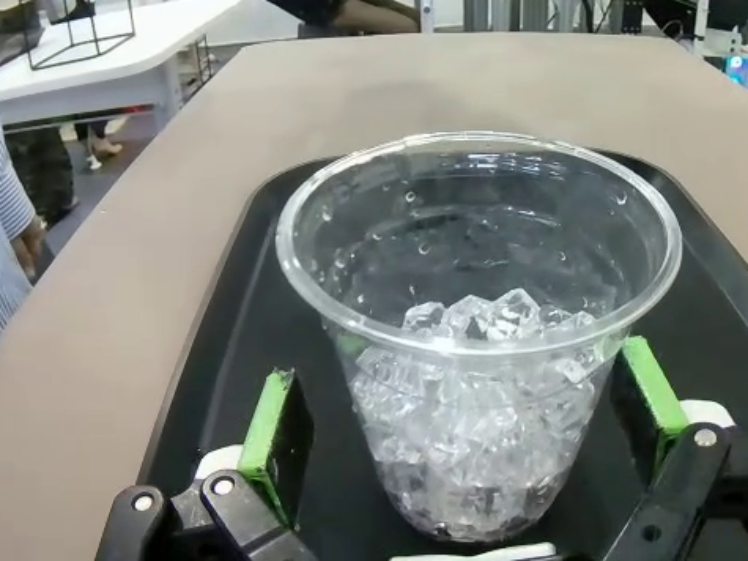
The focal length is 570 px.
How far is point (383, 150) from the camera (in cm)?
15.5
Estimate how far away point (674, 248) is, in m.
0.118
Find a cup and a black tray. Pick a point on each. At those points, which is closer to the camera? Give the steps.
Cup: pixel (479, 270), depth ≈ 17.7 cm
Black tray: pixel (728, 347), depth ≈ 23.8 cm
Depths: 17.7 < 23.8
Answer: cup
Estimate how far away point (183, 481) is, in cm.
17.3
